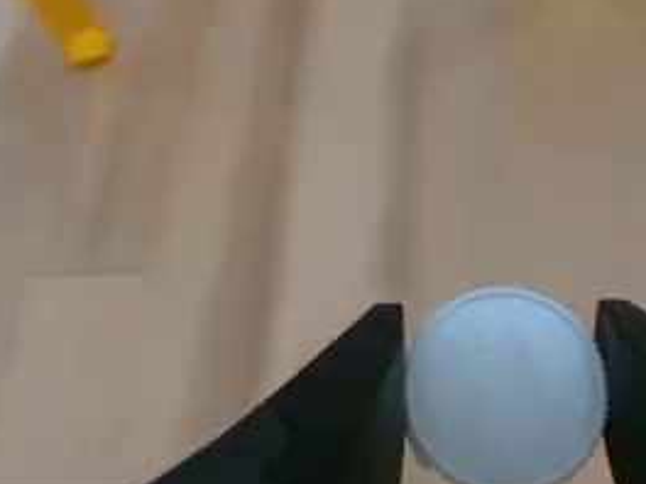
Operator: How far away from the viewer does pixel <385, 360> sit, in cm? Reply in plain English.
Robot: In this image, the depth of pixel <385, 360> is roughly 8.6 cm.
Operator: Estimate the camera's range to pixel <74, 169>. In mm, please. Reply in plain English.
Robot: The z-distance from the camera to pixel <74, 169> is 329 mm.
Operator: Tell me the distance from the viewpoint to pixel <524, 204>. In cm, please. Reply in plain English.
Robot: The distance between the lens and pixel <524, 204> is 27.8 cm.
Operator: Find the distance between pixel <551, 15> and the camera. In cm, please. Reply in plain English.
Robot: Pixel <551, 15> appears at a camera distance of 31.5 cm.
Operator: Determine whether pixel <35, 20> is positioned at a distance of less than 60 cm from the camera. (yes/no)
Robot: Yes.
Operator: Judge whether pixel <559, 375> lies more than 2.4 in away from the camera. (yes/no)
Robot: Yes.
